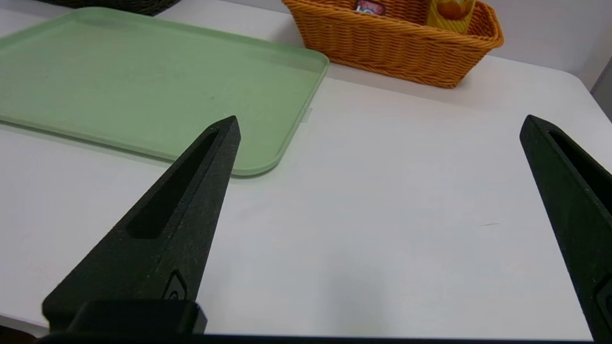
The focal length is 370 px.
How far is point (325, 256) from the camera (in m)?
0.27
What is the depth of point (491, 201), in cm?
34.8
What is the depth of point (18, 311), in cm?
21.6
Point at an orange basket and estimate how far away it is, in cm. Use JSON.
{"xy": [388, 44], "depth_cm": 48.0}
